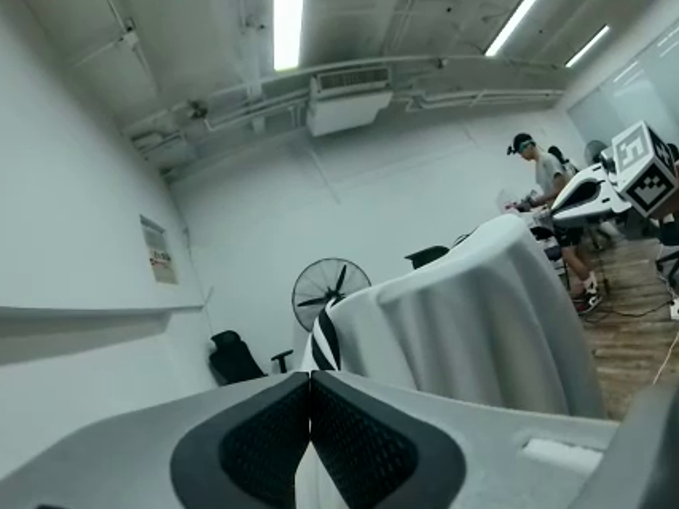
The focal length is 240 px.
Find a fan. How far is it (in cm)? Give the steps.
Location: (329, 289)
Edges: (293, 309), (354, 263)
Size in pixels = sqrt((354 - 293)^2 + (309 - 263)^2) = 76 px
Actual size: about 76.6 cm
Depth = focal length * actual size / size in pixels = 240 * 76.6 / 76 = 241.9 cm
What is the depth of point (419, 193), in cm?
310.1
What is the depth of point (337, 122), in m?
2.816
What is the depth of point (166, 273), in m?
1.861
